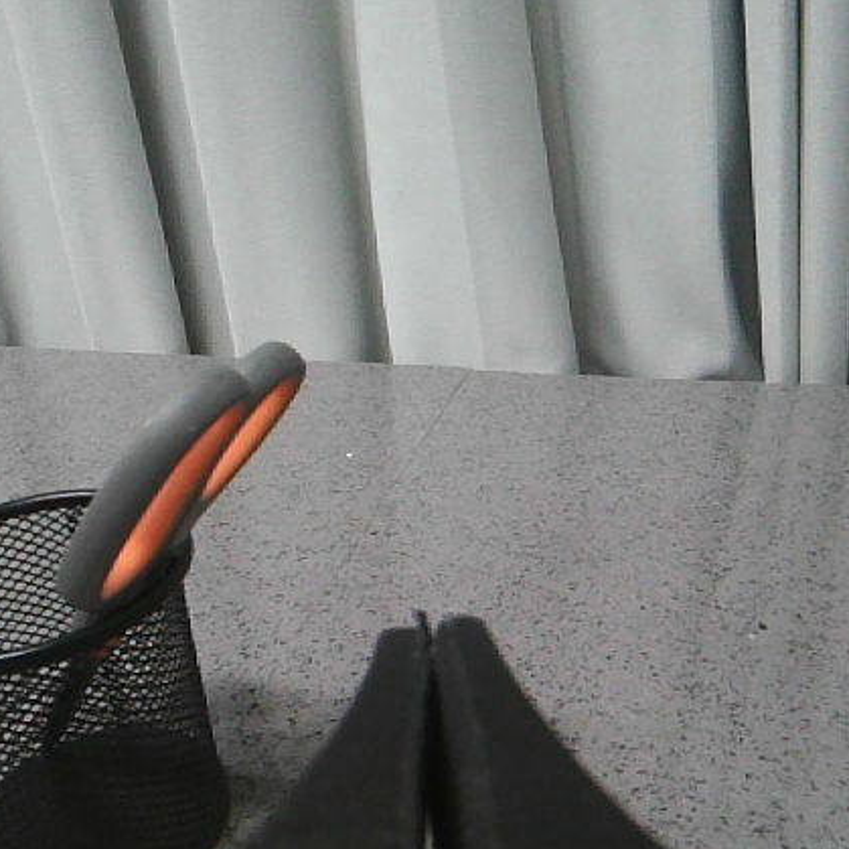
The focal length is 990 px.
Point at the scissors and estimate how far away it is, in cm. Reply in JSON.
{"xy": [195, 444], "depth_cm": 20.2}
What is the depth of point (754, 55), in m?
0.546
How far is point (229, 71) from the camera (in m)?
0.612
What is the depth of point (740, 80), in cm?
56.9
